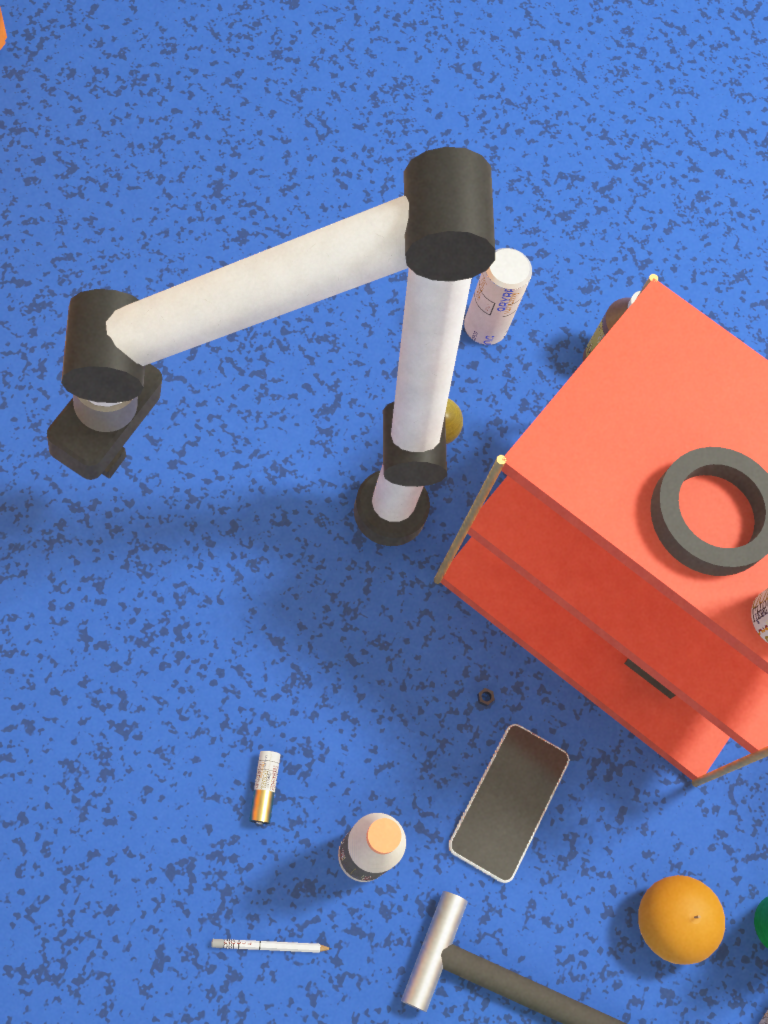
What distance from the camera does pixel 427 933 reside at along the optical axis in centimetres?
120.4

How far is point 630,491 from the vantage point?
1.054 metres

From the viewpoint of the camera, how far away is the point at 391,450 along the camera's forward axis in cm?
117.6

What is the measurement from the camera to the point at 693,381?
1102 mm

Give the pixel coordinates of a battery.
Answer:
(264, 787)

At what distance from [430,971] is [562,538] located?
0.436 meters

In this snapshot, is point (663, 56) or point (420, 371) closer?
point (420, 371)

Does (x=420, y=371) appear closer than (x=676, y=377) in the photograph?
Yes

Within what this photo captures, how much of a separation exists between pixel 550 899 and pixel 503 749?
0.512 feet

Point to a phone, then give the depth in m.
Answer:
(509, 803), 1.268 m

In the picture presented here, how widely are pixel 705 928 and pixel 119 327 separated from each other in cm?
78.3

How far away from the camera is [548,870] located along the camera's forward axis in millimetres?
1256

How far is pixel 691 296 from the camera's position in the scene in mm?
1534

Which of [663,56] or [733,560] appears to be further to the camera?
[663,56]

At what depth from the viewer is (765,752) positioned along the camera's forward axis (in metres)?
1.133

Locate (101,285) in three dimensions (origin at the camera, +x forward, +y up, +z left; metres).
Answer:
(1.436, 0.265, 0.330)

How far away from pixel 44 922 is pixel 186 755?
8.08 inches

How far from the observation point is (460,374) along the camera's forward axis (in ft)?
4.767

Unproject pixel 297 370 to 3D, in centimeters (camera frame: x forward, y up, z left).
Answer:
(142.8, 16.4, 10.1)
